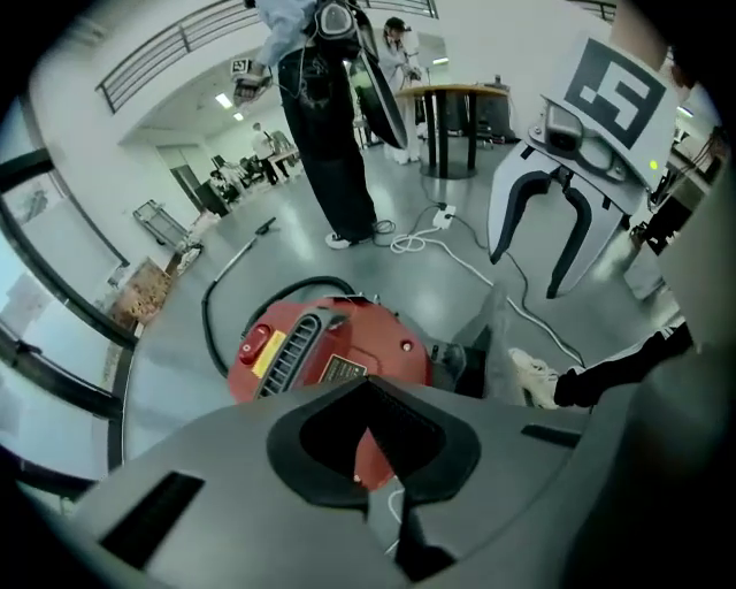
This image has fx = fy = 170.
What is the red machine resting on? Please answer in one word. Floor
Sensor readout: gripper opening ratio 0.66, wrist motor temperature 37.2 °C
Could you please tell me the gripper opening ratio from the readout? The gripper opening ratio is 0.66.
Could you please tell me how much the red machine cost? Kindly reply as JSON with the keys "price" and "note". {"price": null, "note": "The price can't be told from the photo."}
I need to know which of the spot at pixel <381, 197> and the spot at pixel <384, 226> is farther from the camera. the spot at pixel <381, 197>
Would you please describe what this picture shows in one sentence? A fisheye view from a gripper shows a red vacuum cleaner with a black hose on a grey floor, with another gripper at the upper right and several people in a bright indoor space.
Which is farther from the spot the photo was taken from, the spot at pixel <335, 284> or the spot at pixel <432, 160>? the spot at pixel <432, 160>
